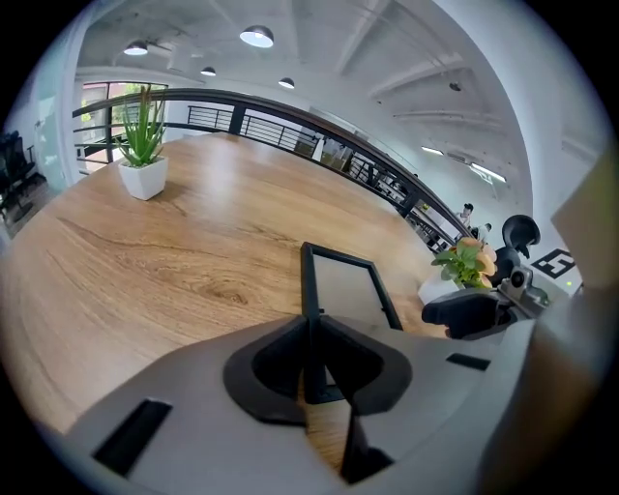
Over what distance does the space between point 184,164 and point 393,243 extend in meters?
0.505

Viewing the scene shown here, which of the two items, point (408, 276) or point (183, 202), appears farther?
point (408, 276)

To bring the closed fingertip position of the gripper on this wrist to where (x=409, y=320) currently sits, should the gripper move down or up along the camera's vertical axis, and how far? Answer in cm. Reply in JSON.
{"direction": "down", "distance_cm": 5.3}

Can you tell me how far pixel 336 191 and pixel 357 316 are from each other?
15.57 inches

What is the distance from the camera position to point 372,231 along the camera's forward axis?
1.098ft

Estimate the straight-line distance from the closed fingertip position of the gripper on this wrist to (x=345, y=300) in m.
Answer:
0.039

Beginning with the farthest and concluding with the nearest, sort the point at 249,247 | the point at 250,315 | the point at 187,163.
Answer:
1. the point at 187,163
2. the point at 249,247
3. the point at 250,315

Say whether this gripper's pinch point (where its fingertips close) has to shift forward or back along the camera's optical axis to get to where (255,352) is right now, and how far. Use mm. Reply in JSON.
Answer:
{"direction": "back", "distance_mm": 53}

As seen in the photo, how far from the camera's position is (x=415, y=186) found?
83.8cm

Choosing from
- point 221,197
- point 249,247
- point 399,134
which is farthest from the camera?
point 399,134

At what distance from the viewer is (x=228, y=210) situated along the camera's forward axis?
0.177 meters

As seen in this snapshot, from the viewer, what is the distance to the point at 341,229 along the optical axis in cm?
26.8

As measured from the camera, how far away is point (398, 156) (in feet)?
14.591

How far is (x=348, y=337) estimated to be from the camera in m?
0.073

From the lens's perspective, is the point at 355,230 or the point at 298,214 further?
the point at 355,230

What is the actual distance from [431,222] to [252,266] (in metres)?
2.706

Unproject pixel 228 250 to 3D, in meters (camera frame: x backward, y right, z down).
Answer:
(-0.135, -0.081, 0.006)

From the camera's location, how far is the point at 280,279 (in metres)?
0.138

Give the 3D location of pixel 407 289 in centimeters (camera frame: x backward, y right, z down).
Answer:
(-22.0, 17.1, 7.9)

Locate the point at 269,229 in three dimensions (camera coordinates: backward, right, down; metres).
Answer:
(-0.184, -0.052, -0.019)

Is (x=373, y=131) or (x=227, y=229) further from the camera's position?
(x=373, y=131)

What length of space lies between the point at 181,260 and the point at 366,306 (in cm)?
18.3

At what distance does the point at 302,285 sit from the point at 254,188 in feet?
0.674

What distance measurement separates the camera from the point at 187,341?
0.069 metres

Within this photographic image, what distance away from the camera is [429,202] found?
92.8 cm

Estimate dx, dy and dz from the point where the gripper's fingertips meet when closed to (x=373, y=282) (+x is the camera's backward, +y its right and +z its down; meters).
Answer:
(-0.052, 0.068, -0.008)

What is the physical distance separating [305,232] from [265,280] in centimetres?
10.3
